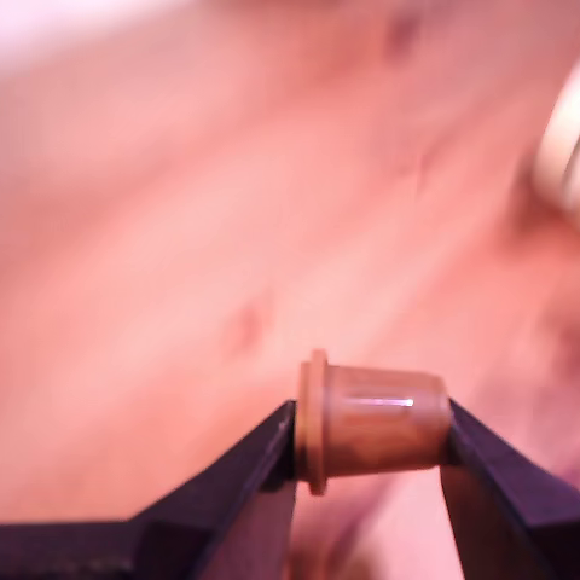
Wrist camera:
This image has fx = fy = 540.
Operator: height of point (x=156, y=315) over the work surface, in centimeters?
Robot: It's 0.0 cm up.
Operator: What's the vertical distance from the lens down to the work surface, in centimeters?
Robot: The camera is at 18.4 cm.
